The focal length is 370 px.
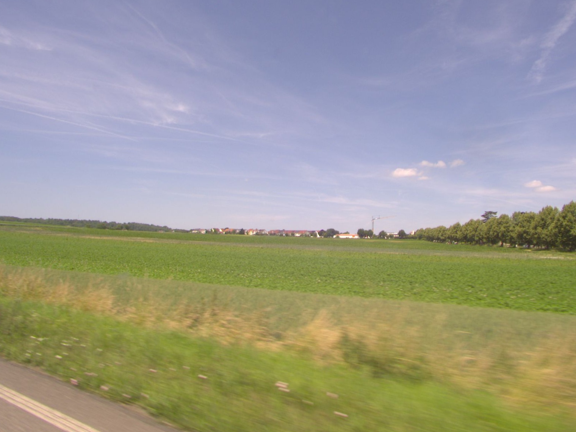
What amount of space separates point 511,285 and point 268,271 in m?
17.2

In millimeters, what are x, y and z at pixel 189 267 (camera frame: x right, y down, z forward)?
(-8379, 4258, 32247)

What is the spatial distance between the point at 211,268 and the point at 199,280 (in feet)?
28.0

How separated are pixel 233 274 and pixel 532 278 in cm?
2262

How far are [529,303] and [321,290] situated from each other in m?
9.89

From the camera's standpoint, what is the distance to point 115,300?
45.7ft

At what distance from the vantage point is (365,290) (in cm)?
2009

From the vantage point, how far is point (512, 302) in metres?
16.8

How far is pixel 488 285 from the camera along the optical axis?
2366 cm

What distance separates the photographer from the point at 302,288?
20534 mm

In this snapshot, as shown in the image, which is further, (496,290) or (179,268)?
(179,268)

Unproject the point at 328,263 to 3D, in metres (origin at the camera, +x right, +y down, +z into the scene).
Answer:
(4.40, 4.97, 40.20)

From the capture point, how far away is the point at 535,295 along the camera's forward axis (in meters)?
18.9

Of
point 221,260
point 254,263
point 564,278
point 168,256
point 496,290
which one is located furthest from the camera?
point 168,256

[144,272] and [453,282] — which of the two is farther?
[144,272]

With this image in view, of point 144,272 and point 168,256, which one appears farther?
point 168,256

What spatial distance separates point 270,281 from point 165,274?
8.03m

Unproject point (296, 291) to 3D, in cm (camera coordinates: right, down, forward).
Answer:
(45, 385, 1984)

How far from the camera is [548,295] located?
64.9ft

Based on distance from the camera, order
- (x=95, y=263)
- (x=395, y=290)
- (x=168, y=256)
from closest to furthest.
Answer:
(x=395, y=290)
(x=95, y=263)
(x=168, y=256)

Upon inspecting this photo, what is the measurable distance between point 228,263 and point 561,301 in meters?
27.6

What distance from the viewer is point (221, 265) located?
112 ft

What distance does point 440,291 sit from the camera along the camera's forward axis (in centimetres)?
1985
